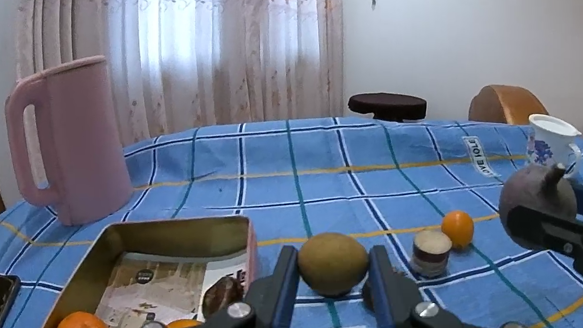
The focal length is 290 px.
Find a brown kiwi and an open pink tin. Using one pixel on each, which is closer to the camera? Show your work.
Brown kiwi: at (332, 262), depth ~ 10.9 cm
Open pink tin: at (178, 231), depth ~ 23.6 cm
Compare the depths: 10.9 < 23.6
Closer to the camera: brown kiwi
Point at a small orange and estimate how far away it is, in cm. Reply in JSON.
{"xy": [457, 228], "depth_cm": 26.5}
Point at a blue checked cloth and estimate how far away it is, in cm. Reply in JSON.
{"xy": [322, 169], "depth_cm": 43.6}
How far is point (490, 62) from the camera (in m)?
2.128
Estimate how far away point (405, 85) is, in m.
2.481
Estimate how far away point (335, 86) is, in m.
2.467
